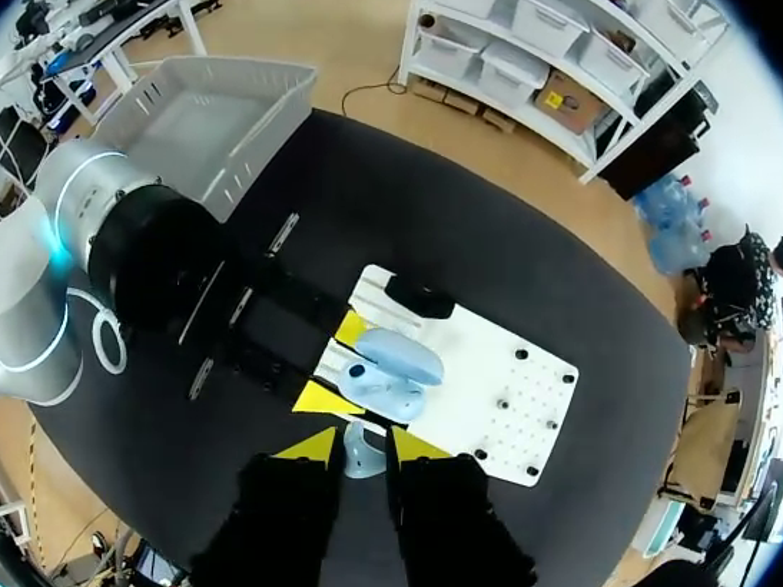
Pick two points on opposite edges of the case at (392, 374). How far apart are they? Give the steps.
Actual size ≈ 4.2 cm
Edge pixels: (374, 411), (410, 338)
Size in pixels = √((410 − 374)² + (411 − 338)²) = 81 px
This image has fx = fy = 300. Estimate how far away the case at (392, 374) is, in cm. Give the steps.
Depth = focal length × actual size ÷ size in pixels = 300 × 4.2 ÷ 81 = 15.6 cm
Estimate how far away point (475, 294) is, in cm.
33.1
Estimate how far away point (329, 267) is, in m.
0.32
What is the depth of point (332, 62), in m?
1.30
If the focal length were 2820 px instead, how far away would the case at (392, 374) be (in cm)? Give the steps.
Depth = focal length × actual size ÷ size in pixels = 2820 × 4.2 ÷ 81 = 146.2 cm
